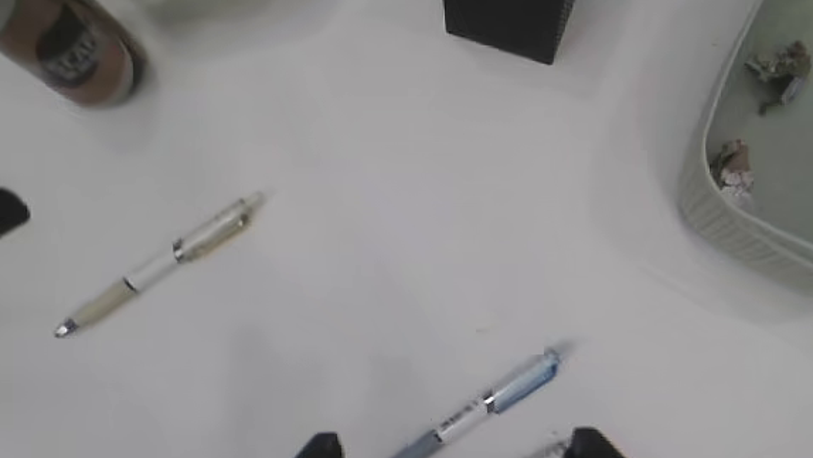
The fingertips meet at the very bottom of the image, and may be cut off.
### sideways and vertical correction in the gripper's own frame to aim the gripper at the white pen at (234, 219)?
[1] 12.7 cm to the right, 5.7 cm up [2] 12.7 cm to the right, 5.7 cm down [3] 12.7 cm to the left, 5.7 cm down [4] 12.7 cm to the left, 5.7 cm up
3

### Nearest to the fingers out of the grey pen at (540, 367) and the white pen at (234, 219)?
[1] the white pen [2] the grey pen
2

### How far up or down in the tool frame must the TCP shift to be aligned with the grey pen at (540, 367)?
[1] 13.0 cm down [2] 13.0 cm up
1

